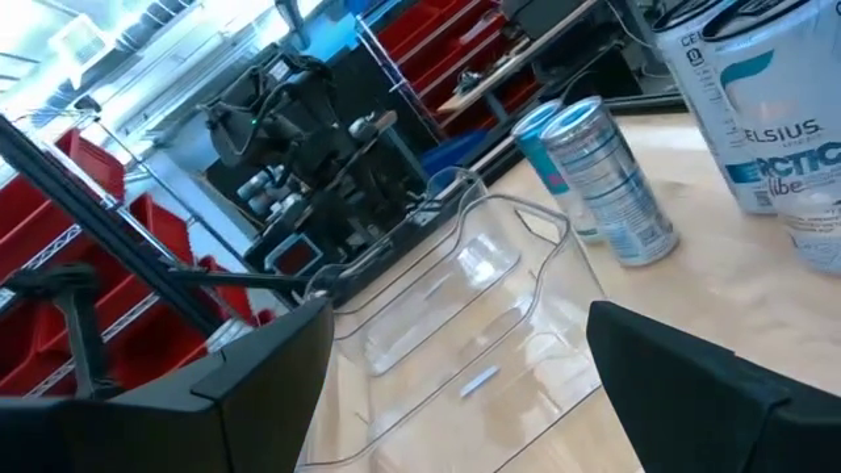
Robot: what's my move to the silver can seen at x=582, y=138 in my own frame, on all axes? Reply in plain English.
Shift 10.5 cm to the right, 1.6 cm up and 21.6 cm forward.
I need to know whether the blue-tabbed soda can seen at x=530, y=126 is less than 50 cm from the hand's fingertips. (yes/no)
yes
